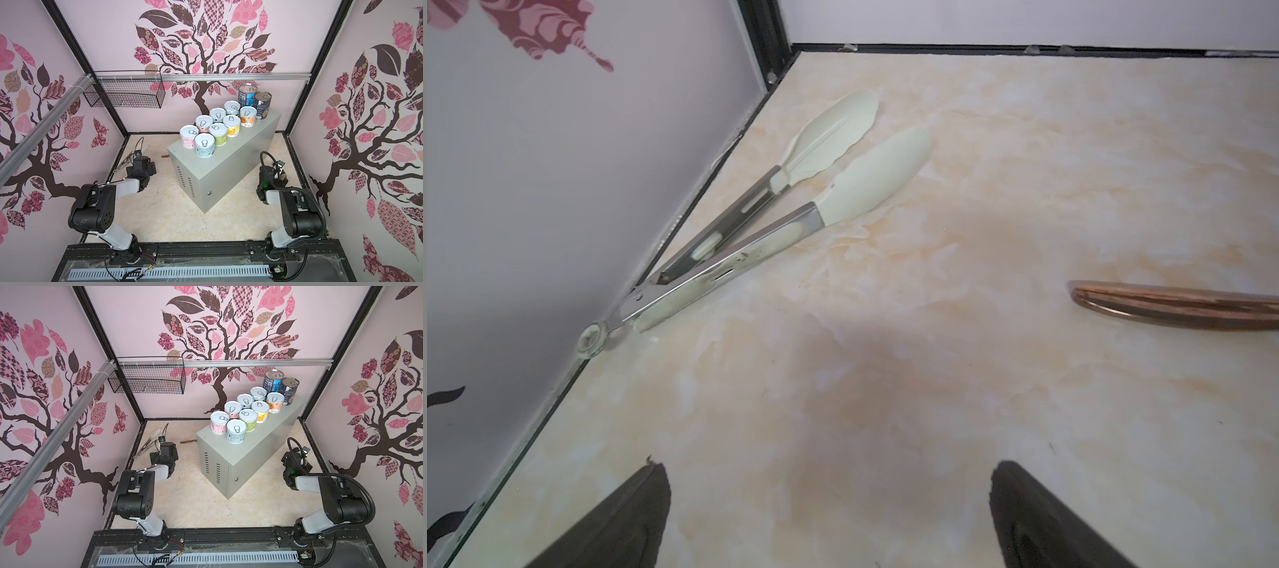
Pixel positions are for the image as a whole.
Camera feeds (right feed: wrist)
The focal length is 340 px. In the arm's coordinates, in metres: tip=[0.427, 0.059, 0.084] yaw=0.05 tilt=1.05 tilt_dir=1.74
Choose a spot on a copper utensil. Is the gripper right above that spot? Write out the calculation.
Copper utensil: pixel (1187, 307)
Spot straight below the gripper: (855, 501)
Error right in the image ≈ 0.165 m
Error up in the image ≈ 0.073 m
Image right, in the arm's axes = (cos(yaw), sin(yaw)) = (cos(0.05), sin(0.05)) = (0.999, 0.050)
Image up, in the arm's axes = (-sin(yaw), cos(yaw)) = (-0.050, 0.999)
Move = error right × image right + error up × image up = 0.165 × (0.999, 0.050) + 0.073 × (-0.050, 0.999) = (0.161, 0.081) m
New position = tip + move = (0.427, 0.059) + (0.161, 0.081) = (0.588, 0.140) m
Distance to move = √(0.161² + 0.081²) = 0.180 m
Lined up (within 0.02 m)? 0.180 ≥ 0.02, so no
